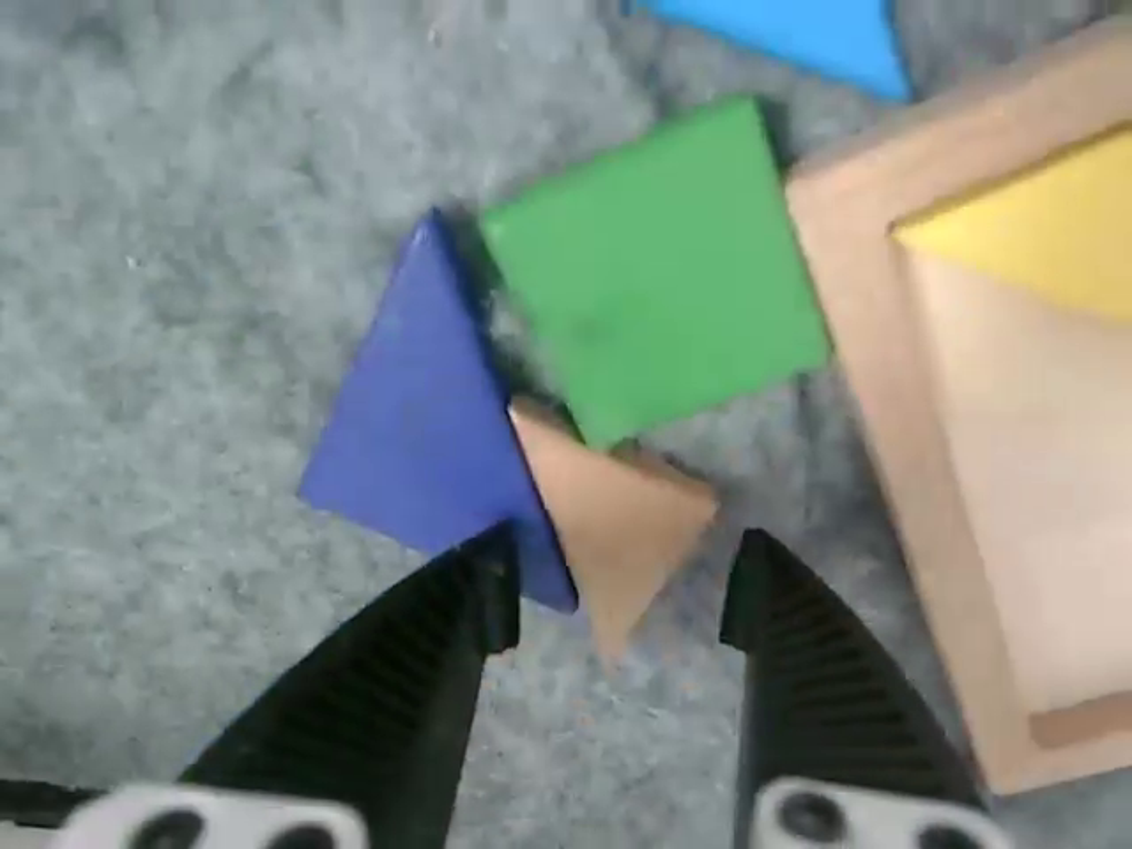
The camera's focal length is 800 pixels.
**Question:** With a gradient filter shading the lower part of the frame, which of the green square or the tan triangle at pixel [630, 517] receives heavier shading?
A) the tan triangle
B) the green square
**Answer:** A)

**Question:** If the dark blue triangle at pixel [418, 460] and the tan triangle at pixel [630, 517] were packed in a box in reverse order from how the photo shows them, which side would the tan triangle at pixel [630, 517] be on, right or left?
A) right
B) left
**Answer:** B)

**Question:** Which direction word would mislead someone about where the dark blue triangle at pixel [418, 460] is relative to the green square, right or left?
A) right
B) left
**Answer:** A)

**Question:** To set a sponge in the same half of the image as the part of the square wooden tray at pixel [968, 140], should the robot put it in the left or right half?
A) left
B) right
**Answer:** B)

